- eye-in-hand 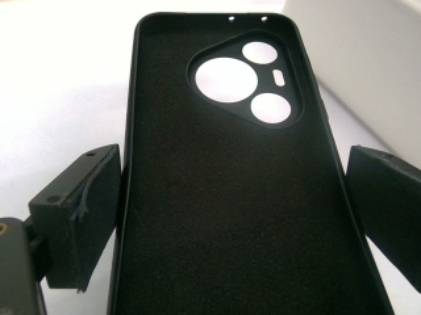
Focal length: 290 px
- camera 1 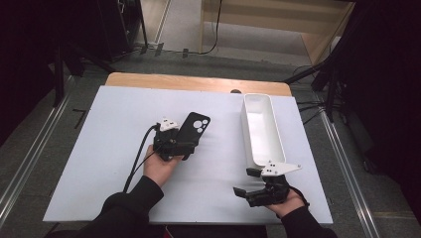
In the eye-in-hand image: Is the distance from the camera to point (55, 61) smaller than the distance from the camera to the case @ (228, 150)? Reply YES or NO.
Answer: NO.
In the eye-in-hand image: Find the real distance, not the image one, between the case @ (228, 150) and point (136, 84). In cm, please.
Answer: 5 cm.
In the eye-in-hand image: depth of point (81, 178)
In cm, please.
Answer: 7 cm.
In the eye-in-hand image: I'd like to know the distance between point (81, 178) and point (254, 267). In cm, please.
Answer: 5 cm.
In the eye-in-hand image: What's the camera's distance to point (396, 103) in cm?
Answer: 23 cm.
